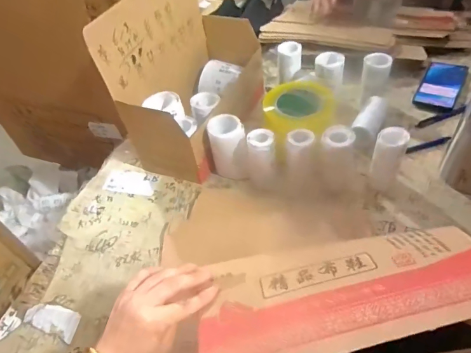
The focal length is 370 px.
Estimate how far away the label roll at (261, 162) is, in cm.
60.3
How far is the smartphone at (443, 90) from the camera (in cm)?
74.3
